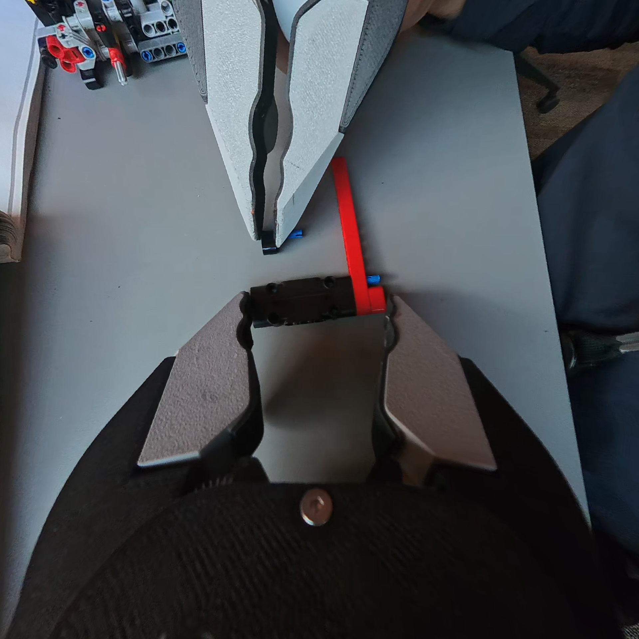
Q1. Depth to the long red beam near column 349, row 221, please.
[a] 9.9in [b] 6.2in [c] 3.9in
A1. [b]

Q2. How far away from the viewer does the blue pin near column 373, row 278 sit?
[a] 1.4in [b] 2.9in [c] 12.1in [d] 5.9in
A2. [d]

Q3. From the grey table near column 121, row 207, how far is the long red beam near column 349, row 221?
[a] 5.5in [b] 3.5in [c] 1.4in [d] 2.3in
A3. [a]

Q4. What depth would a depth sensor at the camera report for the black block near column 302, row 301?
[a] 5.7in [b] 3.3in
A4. [a]

